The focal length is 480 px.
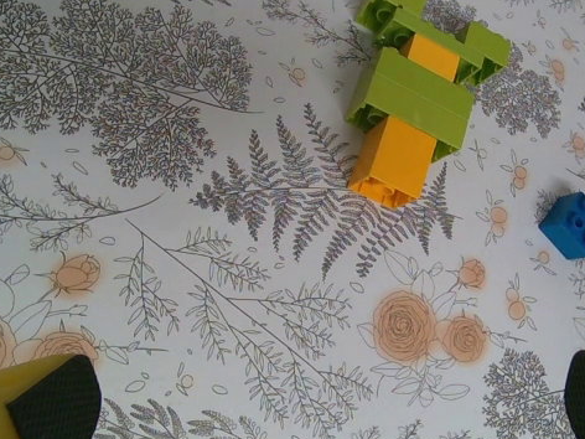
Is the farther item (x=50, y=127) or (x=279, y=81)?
(x=279, y=81)

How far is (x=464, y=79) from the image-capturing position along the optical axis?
0.300 meters

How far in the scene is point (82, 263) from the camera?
239 millimetres

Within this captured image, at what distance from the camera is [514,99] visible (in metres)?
0.327

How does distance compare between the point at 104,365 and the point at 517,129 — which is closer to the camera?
the point at 104,365

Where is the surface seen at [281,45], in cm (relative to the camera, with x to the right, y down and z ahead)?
(-0.6, -10.5, 28.6)

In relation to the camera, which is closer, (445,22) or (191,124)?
(191,124)

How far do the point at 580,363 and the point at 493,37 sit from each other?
25.9 cm

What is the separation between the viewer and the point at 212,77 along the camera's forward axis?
0.890ft

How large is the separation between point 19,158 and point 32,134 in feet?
0.044

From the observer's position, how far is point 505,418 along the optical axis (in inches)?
11.17

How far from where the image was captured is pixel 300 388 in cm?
25.6

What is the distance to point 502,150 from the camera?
0.316m

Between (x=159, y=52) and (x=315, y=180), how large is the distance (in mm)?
111

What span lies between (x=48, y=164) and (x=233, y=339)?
0.126 metres

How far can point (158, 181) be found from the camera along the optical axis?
0.834ft

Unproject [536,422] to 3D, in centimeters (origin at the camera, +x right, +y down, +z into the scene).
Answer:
(14.8, 12.4, 28.9)

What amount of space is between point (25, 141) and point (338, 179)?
0.163 meters

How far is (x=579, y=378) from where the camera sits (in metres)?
0.087

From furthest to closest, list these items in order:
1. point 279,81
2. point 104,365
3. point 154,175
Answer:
1. point 279,81
2. point 154,175
3. point 104,365

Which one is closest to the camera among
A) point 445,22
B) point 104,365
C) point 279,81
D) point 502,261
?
point 104,365

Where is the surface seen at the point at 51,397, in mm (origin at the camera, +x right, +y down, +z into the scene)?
(-40, 30, 84)

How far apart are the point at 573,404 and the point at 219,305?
0.186m
